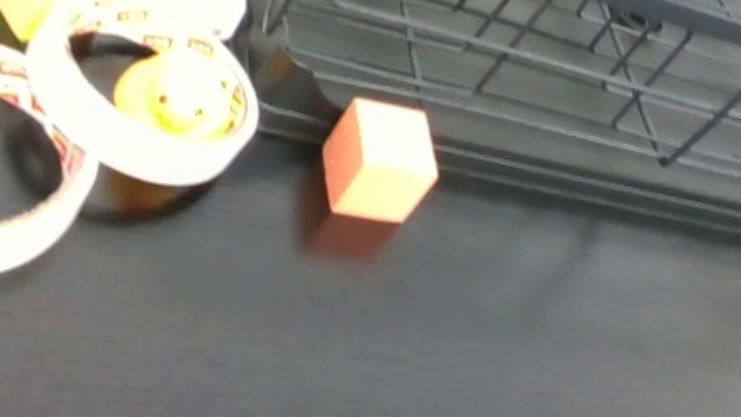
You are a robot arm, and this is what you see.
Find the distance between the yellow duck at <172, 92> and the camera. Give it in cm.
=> About 39.9 cm
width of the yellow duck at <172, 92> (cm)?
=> About 4.5 cm
